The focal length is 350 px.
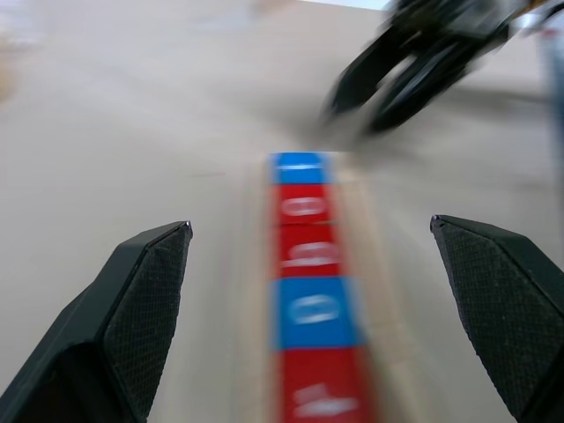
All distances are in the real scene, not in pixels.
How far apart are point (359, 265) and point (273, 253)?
1.64 inches

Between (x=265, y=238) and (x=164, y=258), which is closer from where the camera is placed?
(x=164, y=258)

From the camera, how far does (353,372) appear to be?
0.404 feet

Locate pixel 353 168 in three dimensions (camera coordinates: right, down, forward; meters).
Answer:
(0.045, -0.028, 0.223)

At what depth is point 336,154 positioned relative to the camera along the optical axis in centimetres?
23.5

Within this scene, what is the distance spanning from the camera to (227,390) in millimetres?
121

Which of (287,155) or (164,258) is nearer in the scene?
(164,258)

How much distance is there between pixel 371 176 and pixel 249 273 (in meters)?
0.10

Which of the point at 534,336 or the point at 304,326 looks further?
the point at 304,326

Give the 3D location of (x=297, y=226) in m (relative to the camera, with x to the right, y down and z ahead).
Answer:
(0.007, 0.007, 0.176)

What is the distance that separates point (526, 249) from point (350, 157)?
0.17 meters

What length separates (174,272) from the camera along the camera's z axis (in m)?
0.09

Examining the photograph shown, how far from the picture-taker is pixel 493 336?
73 mm

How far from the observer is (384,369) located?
0.426 ft

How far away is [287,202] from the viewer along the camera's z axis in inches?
7.45

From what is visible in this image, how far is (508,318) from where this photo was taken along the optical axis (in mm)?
68

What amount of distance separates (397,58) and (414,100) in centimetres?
5.6

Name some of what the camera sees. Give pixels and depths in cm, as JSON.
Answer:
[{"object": "blocks", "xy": [308, 290], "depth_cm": 15.0}]
